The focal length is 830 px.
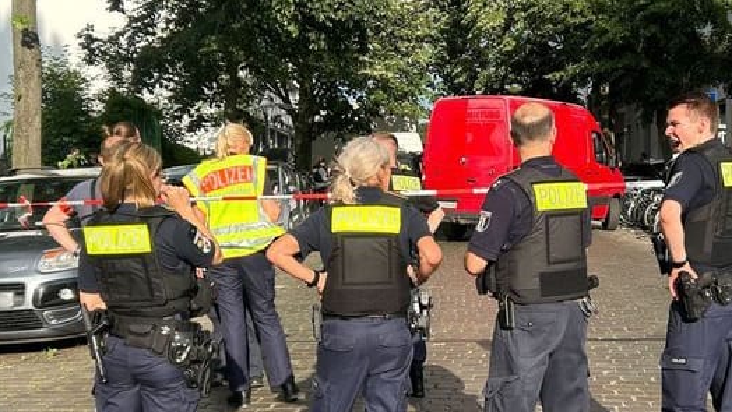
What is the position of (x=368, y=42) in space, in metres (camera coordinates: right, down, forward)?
(0.07, -4.37, 22.22)

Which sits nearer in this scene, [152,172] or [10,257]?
[152,172]

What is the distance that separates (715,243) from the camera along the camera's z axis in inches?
144

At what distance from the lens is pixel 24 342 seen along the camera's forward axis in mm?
7516

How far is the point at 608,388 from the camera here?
5.79 metres

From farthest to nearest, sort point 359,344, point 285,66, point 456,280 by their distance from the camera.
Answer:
point 285,66, point 456,280, point 359,344

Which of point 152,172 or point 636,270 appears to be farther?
point 636,270

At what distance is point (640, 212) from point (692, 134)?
14.6m

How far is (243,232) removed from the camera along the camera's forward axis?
218 inches

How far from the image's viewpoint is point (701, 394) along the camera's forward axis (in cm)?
362

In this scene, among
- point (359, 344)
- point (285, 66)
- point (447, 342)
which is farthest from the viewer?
point (285, 66)

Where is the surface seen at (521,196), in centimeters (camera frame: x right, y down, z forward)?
(64, -4, 334)

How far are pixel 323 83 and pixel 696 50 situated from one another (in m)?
13.7

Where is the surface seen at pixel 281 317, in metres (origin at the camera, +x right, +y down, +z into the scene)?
(-0.90, 1.20, 9.03)

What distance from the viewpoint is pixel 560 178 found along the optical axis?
3.41 metres

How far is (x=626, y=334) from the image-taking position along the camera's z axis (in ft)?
24.6

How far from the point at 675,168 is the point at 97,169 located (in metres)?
6.96

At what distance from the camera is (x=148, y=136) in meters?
18.7

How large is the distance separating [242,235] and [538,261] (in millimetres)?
2641

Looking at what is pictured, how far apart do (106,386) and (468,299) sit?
660cm

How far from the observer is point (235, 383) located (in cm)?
569

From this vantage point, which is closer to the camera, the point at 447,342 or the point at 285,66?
the point at 447,342

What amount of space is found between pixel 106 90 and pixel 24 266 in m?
14.1
